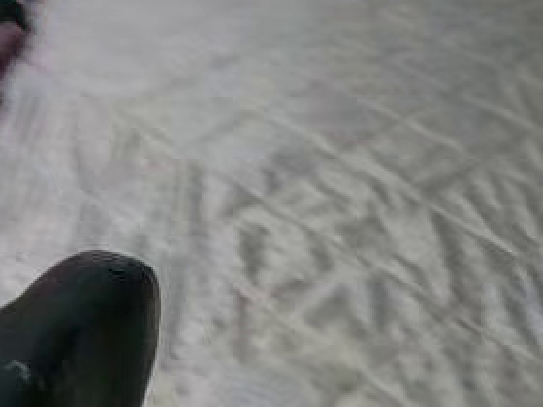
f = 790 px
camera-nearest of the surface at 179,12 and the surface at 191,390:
the surface at 191,390
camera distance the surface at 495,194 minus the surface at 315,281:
9.9 cm
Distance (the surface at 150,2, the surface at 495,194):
47.6 cm
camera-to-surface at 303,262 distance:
60.3 cm
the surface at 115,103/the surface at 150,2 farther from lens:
the surface at 150,2
